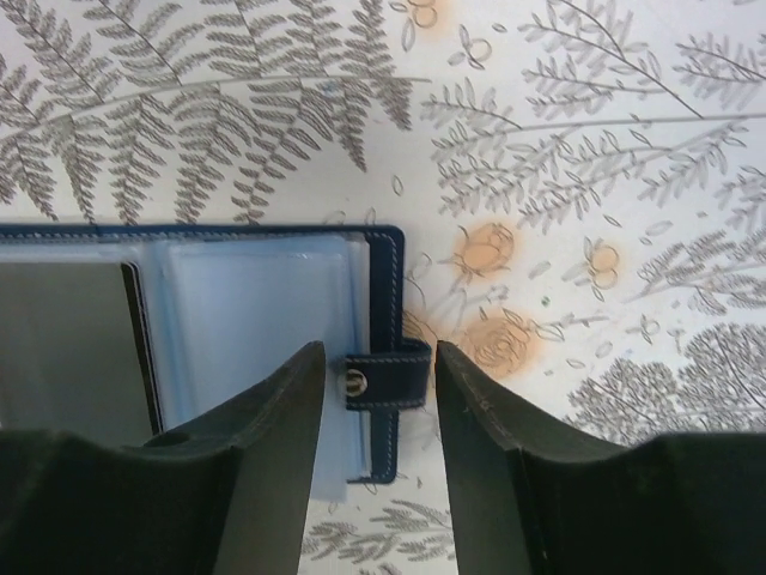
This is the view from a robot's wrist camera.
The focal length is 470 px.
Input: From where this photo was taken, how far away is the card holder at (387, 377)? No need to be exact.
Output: About 16 centimeters from the camera.
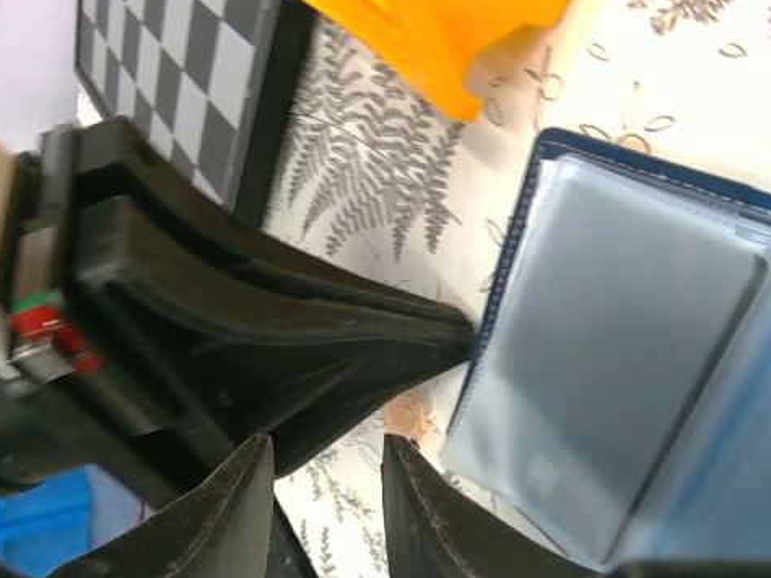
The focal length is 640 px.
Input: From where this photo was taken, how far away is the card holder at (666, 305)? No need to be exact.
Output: About 14 centimeters from the camera.
